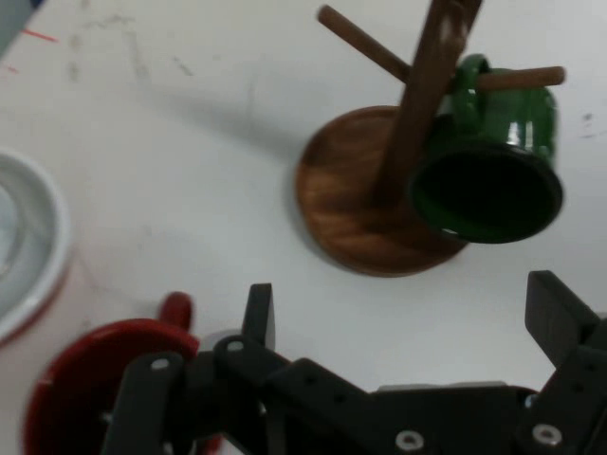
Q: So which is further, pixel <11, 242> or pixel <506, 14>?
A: pixel <506, 14>
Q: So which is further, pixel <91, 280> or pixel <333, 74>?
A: pixel <333, 74>
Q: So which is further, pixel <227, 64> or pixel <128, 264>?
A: pixel <227, 64>
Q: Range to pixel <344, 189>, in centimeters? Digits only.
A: 44.5
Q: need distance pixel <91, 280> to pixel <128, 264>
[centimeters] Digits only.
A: 2.7
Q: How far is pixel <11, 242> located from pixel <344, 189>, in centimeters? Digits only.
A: 24.2
